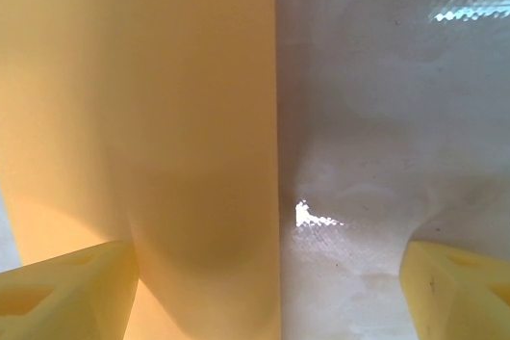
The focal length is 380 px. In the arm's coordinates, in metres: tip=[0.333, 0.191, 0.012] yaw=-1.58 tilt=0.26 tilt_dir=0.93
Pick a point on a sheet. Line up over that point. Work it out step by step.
Sheet: at (135, 74)
Spot straight below the gripper: (272, 259)
Error right in the image ~ -0.029 m
Error up in the image ~ 0.045 m
Image right, in the arm's axes = (cos(yaw), sin(yaw)) = (cos(-1.58), sin(-1.58)) = (-0.009, -1.000)
Image up, in the arm's axes = (-sin(yaw), cos(yaw)) = (1.000, -0.009)
Move = error right * image right + error up * image up = -0.029 * (-0.009, -1.000) + 0.045 * (1.000, -0.009) = (0.045, 0.029) m
Goal = tip + move = (0.333, 0.191) + (0.045, 0.029) = (0.378, 0.220) m
Distance to move = sqrt(0.045**2 + 0.029**2) = 0.054 m
Already lined up (within 0.02 m)? 0.054 >= 0.02, so no
